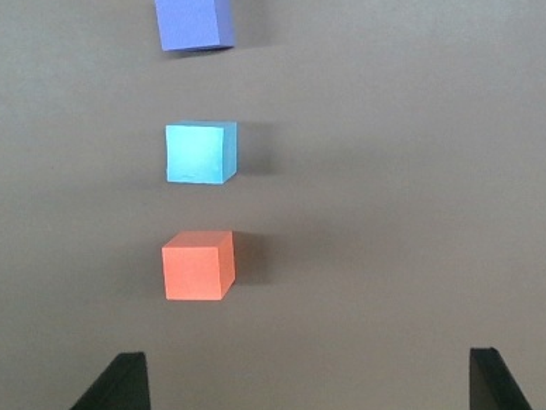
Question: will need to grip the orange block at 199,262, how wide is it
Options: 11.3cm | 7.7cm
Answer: 7.7cm

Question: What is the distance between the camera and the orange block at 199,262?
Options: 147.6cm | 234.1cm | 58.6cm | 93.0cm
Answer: 58.6cm

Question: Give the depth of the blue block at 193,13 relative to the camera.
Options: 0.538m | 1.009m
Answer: 0.538m

